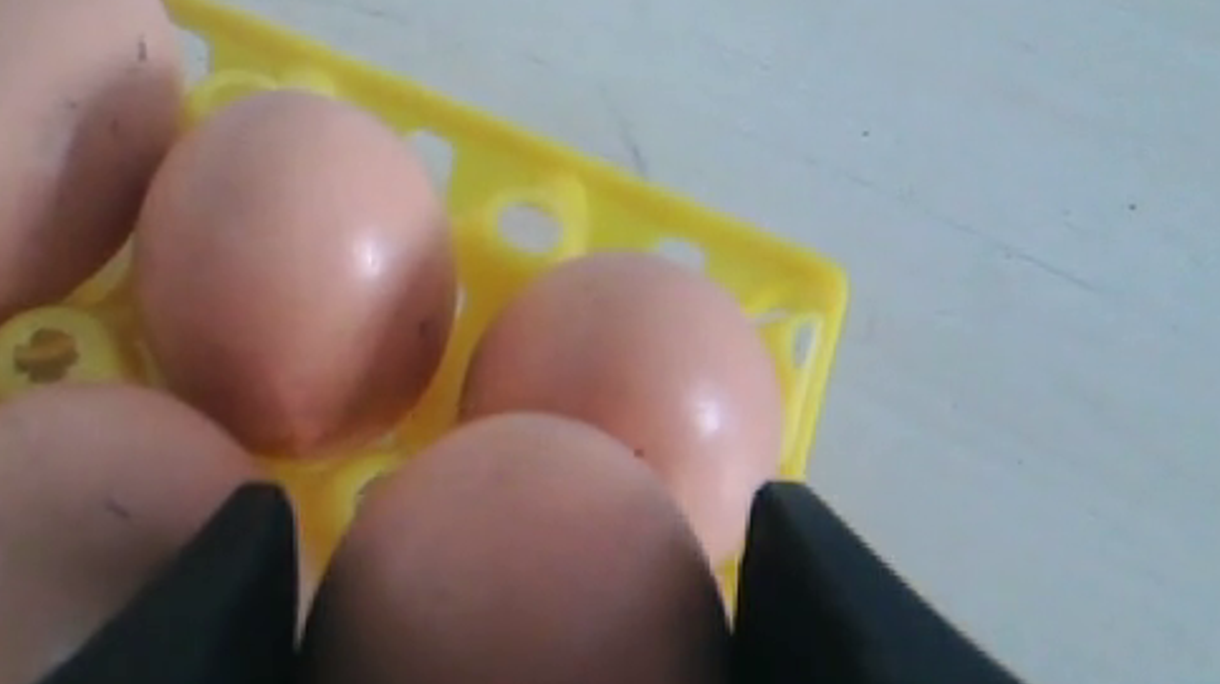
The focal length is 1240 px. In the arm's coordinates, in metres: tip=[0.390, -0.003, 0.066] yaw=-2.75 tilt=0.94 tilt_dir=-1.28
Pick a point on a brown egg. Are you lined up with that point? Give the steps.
Brown egg: at (516, 675)
Going straight down, the gripper lands at: (523, 569)
Offset right in the picture ≈ -0.003 m
Offset up in the picture ≈ -0.014 m
Picture right, in the arm's axes = (cos(yaw), sin(yaw)) = (cos(-2.75), sin(-2.75)) = (-0.924, -0.382)
Picture up, in the arm's axes = (-sin(yaw), cos(yaw)) = (0.382, -0.924)
Move = offset right · picture right + offset up · picture up = -0.003 · (-0.924, -0.382) + (-0.014) · (0.382, -0.924) = (-0.003, 0.014) m
Target = tip + move = (0.390, -0.003) + (-0.003, 0.014) = (0.387, 0.011) m
Length of the move = √((-0.003)² + 0.014²) = 0.014 m
Lined up (within 0.02 m)? 0.014 < 0.02, so yes
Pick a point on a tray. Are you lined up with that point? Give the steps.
Tray: at (799, 294)
Going straight down, the gripper lands at: (523, 569)
Offset right in the picture ≈ 0.057 m
Offset up in the picture ≈ 0.070 m
Picture right, in the arm's axes = (cos(yaw), sin(yaw)) = (cos(-2.75), sin(-2.75)) = (-0.924, -0.382)
Picture up, in the arm's axes = (-sin(yaw), cos(yaw)) = (0.382, -0.924)
Move = offset right · picture right + offset up · picture up = 0.057 · (-0.924, -0.382) + 0.070 · (0.382, -0.924) = (-0.026, -0.086) m
Target = tip + move = (0.390, -0.003) + (-0.026, -0.086) = (0.364, -0.089) m
Length of the move = √((-0.026)² + (-0.086)²) = 0.090 m
Lined up (within 0.02 m)? 0.090 ≥ 0.02, so no
